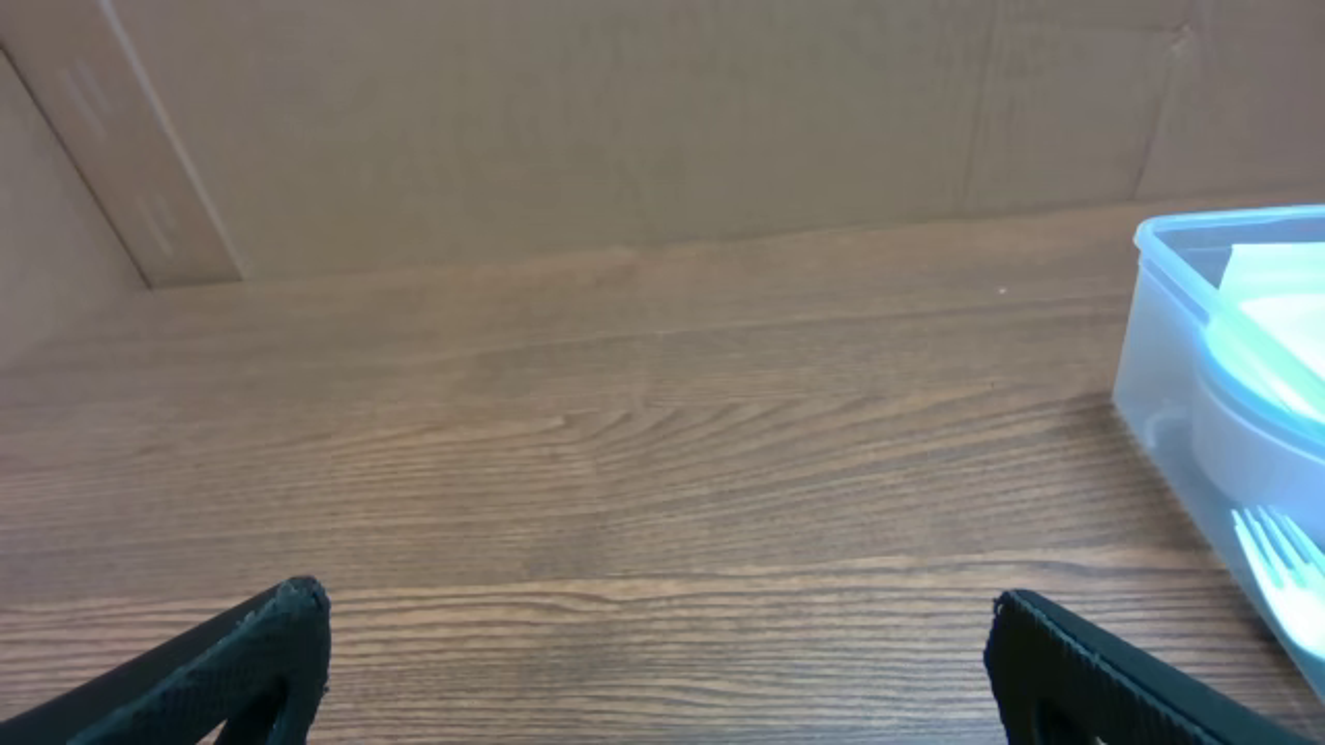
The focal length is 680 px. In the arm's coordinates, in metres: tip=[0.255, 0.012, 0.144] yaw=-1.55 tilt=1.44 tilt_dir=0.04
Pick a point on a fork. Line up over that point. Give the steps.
Fork: at (1286, 559)
Where the gripper would land: below the picture
Error right in the picture ≈ 0.218 m
Error up in the picture ≈ 0.107 m
Picture right, in the arm's axes = (cos(yaw), sin(yaw)) = (cos(-1.55), sin(-1.55)) = (0.021, -1.000)
Picture up, in the arm's axes = (-sin(yaw), cos(yaw)) = (1.000, 0.021)
Move = error right × picture right + error up × picture up = 0.218 × (0.021, -1.000) + 0.107 × (1.000, 0.021) = (0.112, -0.216) m
Goal = tip + move = (0.255, 0.012) + (0.112, -0.216) = (0.367, -0.204) m
Length of the move = √(0.112² + (-0.216)²) = 0.243 m
Already lined up (within 0.02 m)? 0.243 ≥ 0.02, so no
